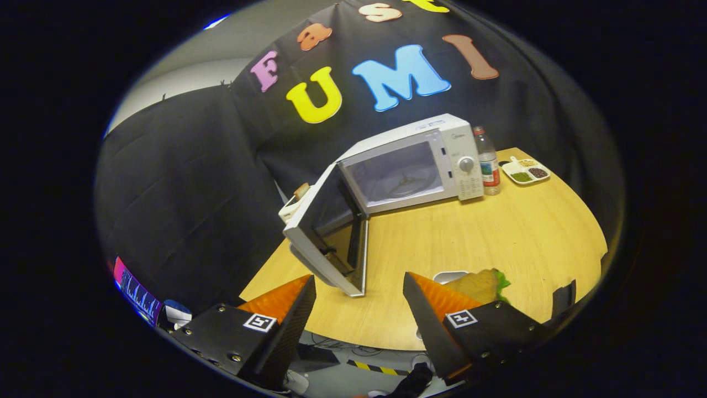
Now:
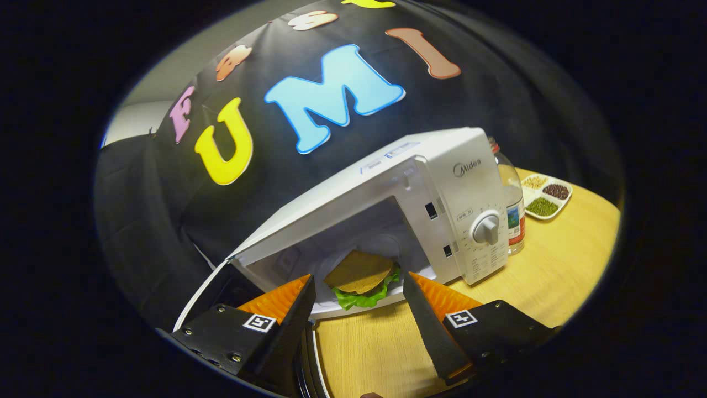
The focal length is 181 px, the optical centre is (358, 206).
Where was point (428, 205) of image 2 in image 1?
[442, 149]
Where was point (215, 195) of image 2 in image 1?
[298, 131]
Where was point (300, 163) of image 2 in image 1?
[375, 117]
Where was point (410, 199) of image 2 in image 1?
[435, 144]
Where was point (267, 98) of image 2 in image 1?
[354, 71]
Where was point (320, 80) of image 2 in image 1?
[394, 68]
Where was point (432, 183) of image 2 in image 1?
[443, 139]
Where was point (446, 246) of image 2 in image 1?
[449, 171]
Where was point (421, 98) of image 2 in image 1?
[463, 91]
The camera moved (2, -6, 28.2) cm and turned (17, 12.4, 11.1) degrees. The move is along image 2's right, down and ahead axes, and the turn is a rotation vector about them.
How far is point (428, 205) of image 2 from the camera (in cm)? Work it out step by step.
Same point in image 1: (442, 149)
Lens distortion: too large to triangulate
Depth by eye ≈ 17.0 cm
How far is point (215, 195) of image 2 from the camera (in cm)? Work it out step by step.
Same point in image 1: (298, 131)
Lens distortion: too large to triangulate
Depth by eye ≈ 54.7 cm
